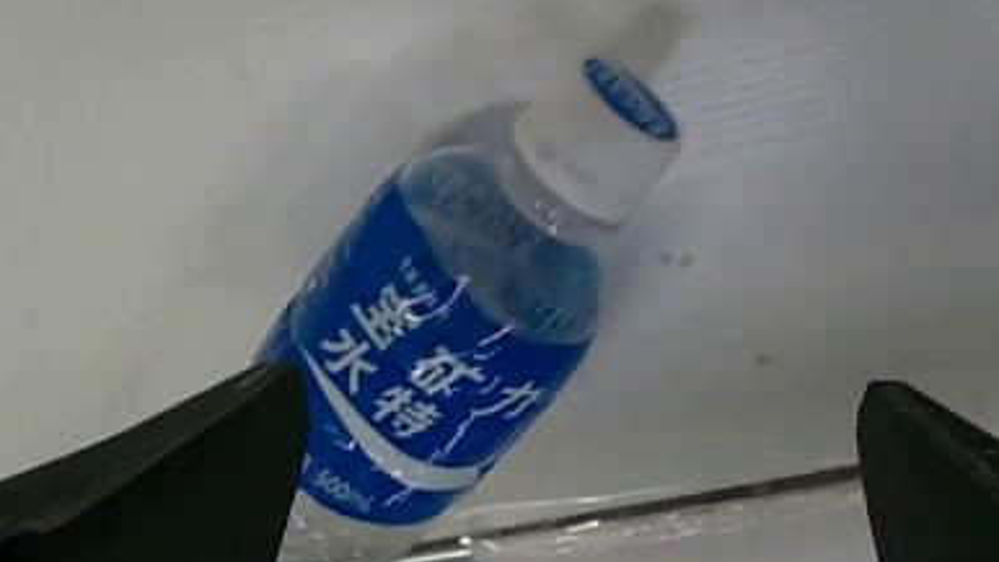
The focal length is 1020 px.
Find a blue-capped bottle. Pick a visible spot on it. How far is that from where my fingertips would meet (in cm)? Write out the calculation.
Where the fingertips would meet: at (577, 390), depth ≈ 14.9 cm
Blue-capped bottle: at (438, 330), depth ≈ 21.3 cm
Forward = object depth - fingertip depth = 21.3 - 14.9 = 6.4 cm
Right of the fingertips ≈ -3.1 cm
Down from the fingertips ≈ -0.5 cm
Straight-line distance = √(forward² + right² + down²) = √(6.4² + (-3.1)² + (-0.5)²) = 7.1 cm
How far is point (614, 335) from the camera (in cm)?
28.1
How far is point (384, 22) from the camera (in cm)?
23.6
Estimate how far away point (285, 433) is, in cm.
14.2
